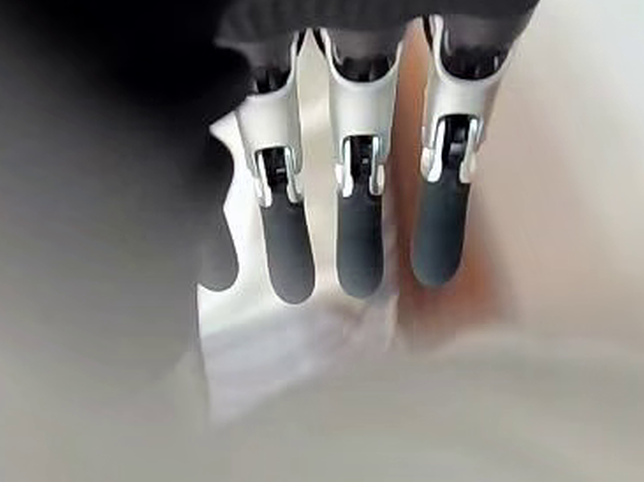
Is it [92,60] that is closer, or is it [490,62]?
[92,60]

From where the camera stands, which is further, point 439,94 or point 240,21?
point 439,94

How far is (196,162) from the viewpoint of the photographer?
0.07 m

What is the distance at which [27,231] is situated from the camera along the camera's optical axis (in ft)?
0.24

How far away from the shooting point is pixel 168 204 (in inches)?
2.97

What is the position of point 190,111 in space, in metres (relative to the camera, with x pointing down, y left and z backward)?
(-0.015, 0.015, -0.068)

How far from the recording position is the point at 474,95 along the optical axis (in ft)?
0.41

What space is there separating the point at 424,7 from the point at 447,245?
0.09 m

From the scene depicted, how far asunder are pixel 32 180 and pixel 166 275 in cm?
2.3

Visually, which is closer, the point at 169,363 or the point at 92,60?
the point at 92,60

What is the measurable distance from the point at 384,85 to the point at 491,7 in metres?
0.06

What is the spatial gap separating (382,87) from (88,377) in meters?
0.09

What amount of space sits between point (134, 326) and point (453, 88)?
0.270 ft

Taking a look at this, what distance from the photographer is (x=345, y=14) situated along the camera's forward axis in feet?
0.24

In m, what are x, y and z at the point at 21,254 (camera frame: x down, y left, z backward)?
(0.002, 0.040, -0.074)

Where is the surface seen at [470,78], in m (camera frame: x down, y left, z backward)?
(-0.033, -0.031, -0.122)

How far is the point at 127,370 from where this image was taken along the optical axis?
0.327 feet

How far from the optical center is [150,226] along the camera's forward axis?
0.08 metres

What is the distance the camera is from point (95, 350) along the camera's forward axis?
9.7 centimetres

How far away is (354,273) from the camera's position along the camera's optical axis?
17.0 cm

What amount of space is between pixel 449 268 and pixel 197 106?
0.334 ft
